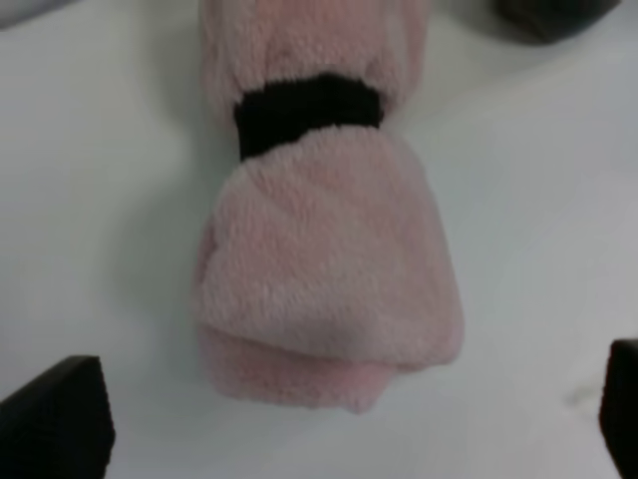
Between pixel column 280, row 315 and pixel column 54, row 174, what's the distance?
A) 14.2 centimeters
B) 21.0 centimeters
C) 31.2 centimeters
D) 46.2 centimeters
A
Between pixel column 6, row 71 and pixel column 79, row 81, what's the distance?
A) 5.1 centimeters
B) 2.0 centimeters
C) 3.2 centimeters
C
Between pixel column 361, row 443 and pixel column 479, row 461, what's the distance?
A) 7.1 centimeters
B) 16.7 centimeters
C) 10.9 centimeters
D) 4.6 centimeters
D
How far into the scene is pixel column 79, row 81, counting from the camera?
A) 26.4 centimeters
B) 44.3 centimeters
A
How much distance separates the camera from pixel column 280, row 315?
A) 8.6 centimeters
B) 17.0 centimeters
B
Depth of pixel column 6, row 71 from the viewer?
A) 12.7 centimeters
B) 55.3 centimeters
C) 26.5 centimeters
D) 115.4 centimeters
C
